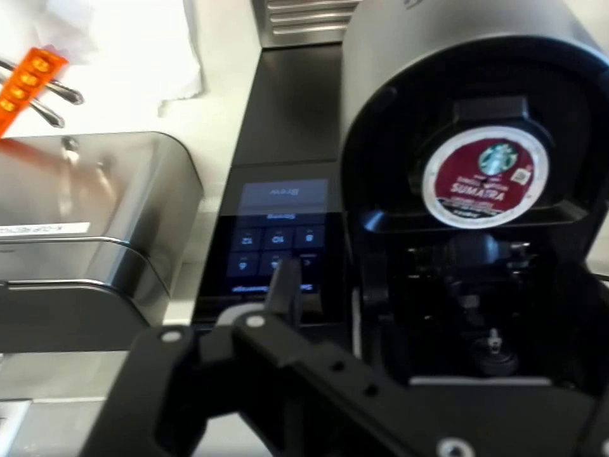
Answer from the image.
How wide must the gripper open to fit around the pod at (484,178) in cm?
Probably around 5.1 cm.
